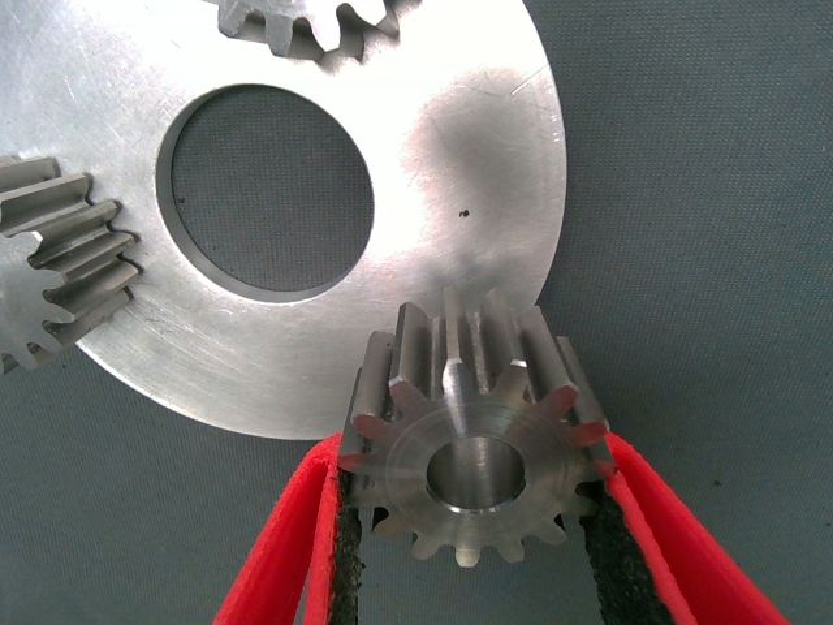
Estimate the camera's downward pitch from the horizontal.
65°

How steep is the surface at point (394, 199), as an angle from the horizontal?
2°

